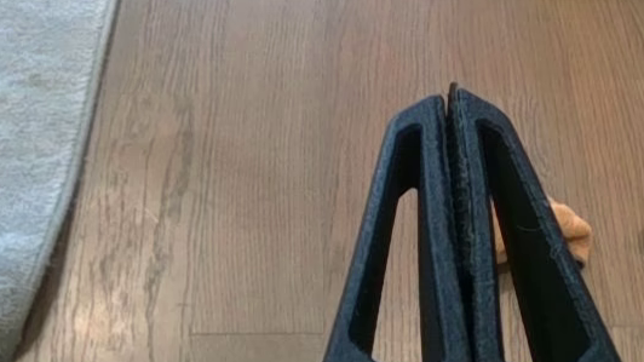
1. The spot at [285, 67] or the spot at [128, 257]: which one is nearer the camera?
spot at [128, 257]
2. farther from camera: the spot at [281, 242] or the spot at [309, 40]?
spot at [309, 40]
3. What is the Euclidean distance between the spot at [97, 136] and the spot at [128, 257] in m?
0.163
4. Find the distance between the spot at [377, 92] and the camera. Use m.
0.924
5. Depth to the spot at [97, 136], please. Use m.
0.890
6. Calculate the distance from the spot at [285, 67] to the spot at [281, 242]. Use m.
0.242
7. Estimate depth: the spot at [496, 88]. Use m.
0.920
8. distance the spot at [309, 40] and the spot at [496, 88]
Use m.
0.240
